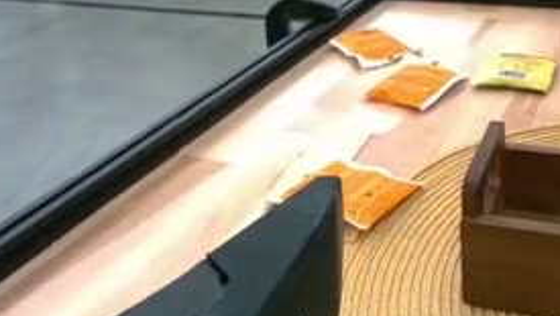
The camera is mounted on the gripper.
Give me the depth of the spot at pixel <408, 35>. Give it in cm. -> The spot at pixel <408, 35> lies at roughly 64.5 cm from the camera.
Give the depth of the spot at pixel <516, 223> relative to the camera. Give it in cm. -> The depth of the spot at pixel <516, 223> is 28.7 cm.
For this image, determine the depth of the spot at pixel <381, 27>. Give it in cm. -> The spot at pixel <381, 27> has a depth from the camera of 67.5 cm.
